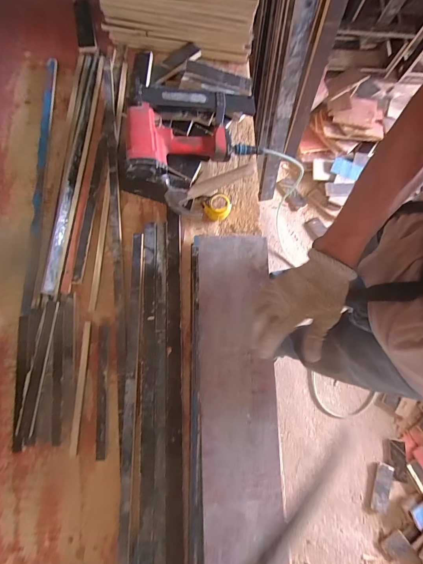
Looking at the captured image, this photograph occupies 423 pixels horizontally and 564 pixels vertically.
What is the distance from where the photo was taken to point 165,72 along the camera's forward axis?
2.595 feet

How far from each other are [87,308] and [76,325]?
0.045 m

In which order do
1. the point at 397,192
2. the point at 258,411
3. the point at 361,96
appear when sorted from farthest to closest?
the point at 361,96 > the point at 258,411 > the point at 397,192

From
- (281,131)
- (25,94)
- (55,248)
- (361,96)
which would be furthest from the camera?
(361,96)

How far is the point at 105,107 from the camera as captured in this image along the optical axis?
0.734m

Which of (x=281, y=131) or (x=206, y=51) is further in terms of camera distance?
(x=281, y=131)

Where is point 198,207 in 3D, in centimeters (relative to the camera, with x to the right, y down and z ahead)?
(-3.3, -19.5, 74.0)

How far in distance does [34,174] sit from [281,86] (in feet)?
2.828

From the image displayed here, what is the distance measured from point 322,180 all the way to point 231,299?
1213mm

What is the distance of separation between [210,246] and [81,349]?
378 millimetres

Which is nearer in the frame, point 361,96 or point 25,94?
point 25,94

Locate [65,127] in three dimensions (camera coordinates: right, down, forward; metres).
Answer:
(-0.385, -0.408, 0.746)

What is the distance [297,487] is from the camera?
1232 mm

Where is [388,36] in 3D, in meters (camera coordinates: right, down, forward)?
(0.972, -1.348, 1.556)

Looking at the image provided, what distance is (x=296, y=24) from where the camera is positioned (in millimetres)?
872

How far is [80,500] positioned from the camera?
1.982 feet

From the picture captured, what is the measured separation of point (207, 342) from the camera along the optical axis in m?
0.592

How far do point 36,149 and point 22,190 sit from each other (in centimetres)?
12.7

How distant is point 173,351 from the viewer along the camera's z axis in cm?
65.4

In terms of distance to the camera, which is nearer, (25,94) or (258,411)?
(258,411)

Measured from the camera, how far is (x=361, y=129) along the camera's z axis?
1500mm

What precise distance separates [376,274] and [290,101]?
898 millimetres

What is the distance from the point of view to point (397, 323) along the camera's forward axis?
0.394 meters
